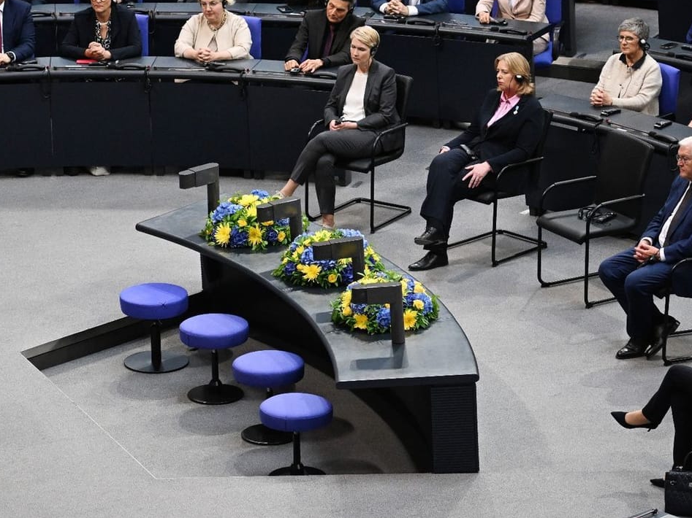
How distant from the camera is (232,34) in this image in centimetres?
1354

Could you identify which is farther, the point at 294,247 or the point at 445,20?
the point at 445,20

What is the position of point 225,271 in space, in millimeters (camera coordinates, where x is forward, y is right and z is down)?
(11361, -793, 79)

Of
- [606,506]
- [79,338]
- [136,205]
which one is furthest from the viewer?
[136,205]

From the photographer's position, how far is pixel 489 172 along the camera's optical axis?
11.9 meters

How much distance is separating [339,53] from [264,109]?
721mm

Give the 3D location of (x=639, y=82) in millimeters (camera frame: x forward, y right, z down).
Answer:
(12432, 2103, -1266)

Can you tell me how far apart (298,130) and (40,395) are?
159 inches

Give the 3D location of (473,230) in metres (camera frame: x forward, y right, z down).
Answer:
(12.54, 0.93, -0.21)

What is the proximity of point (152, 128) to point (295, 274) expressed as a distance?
3.78 metres

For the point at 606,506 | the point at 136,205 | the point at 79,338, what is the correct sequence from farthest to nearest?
the point at 136,205 → the point at 79,338 → the point at 606,506

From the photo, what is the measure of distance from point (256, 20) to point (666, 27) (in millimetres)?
3649

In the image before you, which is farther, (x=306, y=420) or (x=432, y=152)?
(x=432, y=152)

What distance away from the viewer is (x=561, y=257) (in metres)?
12.1

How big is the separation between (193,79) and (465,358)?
195 inches

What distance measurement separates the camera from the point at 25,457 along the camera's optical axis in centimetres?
918

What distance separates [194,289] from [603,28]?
20.2 feet

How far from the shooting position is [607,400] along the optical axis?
392 inches

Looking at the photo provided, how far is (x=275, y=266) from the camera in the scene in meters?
10.3

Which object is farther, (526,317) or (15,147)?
(15,147)

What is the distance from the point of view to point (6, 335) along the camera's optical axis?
34.9 feet

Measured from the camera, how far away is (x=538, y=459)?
30.3 feet

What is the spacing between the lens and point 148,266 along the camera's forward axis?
1178 centimetres
